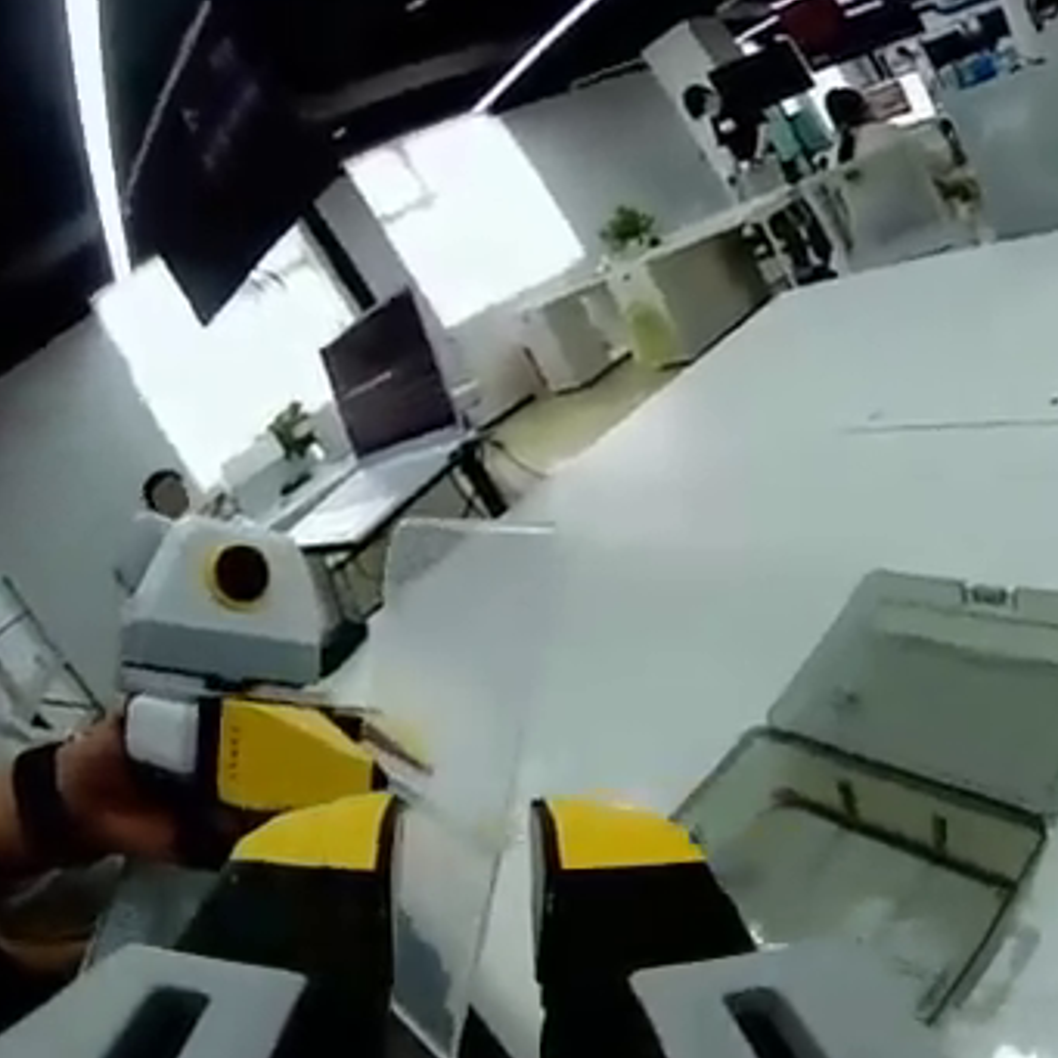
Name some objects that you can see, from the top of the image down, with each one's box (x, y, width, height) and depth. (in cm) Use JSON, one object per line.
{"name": "black wall-mounted television", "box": [118, 3, 223, 320], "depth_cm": 85.7}
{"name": "black monitor", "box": [711, 40, 102, 81], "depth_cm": 301.9}
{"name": "white office chair", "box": [825, 137, 149, 136], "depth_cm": 168.8}
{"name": "green potted plant", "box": [599, 205, 62, 49], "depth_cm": 425.0}
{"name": "black monitor", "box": [323, 292, 133, 164], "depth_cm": 105.9}
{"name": "green potted plant", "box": [267, 400, 53, 93], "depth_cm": 290.7}
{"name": "white desk", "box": [285, 431, 193, 121], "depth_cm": 101.5}

